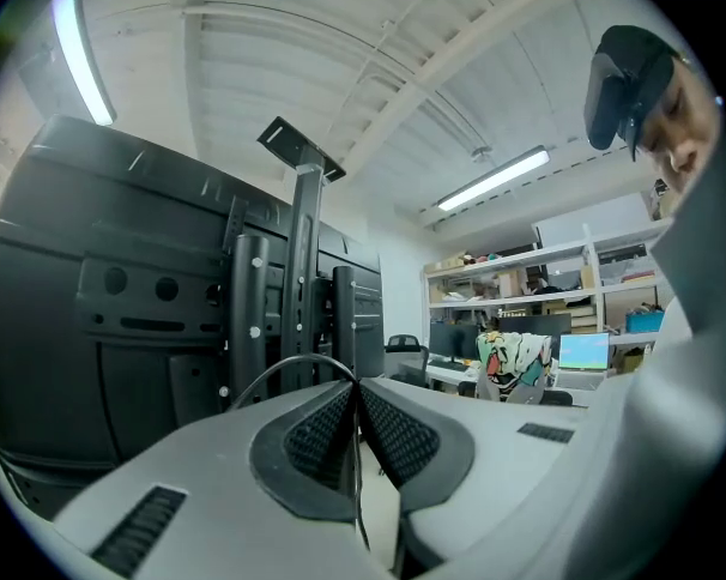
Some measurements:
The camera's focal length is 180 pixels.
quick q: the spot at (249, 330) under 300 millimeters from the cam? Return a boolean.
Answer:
True
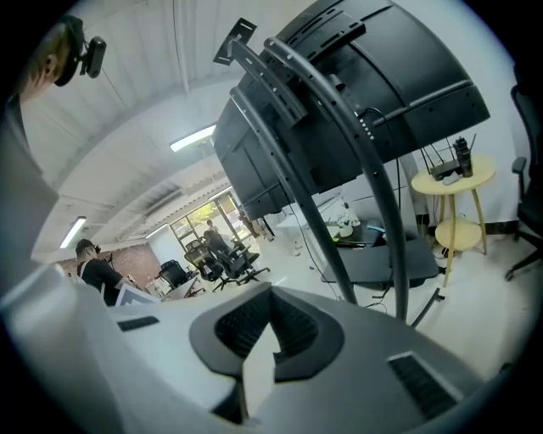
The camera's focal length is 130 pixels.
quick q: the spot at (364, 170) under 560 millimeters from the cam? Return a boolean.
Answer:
True
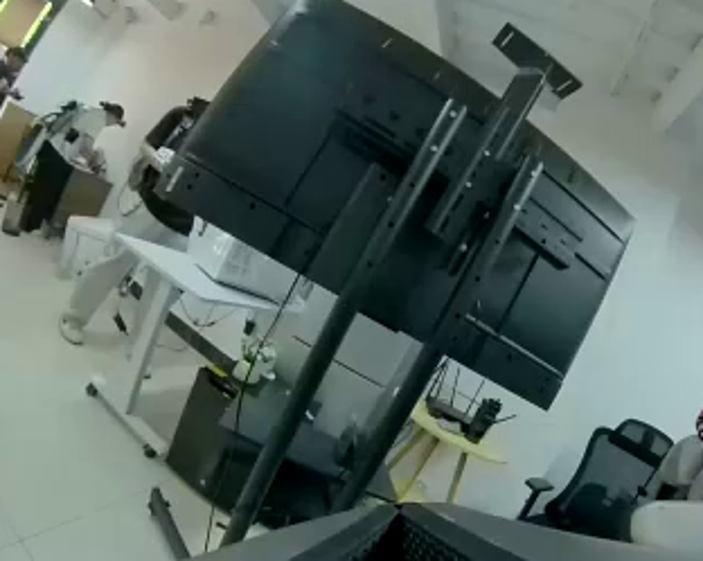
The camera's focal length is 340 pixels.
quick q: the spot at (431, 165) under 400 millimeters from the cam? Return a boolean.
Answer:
False
